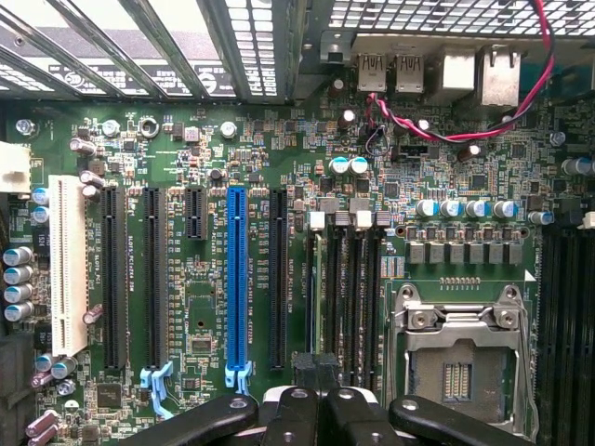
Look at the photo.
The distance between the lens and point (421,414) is 88 mm.
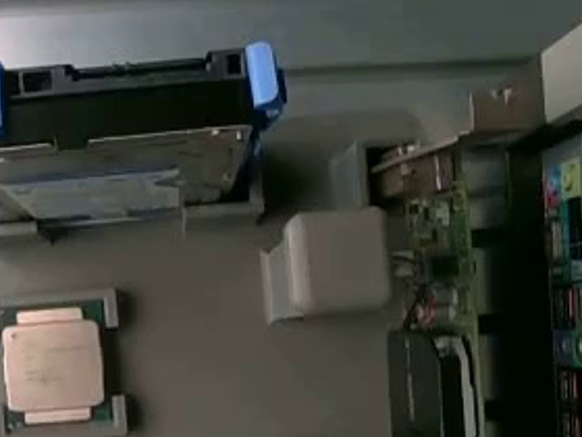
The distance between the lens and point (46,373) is 340 mm.
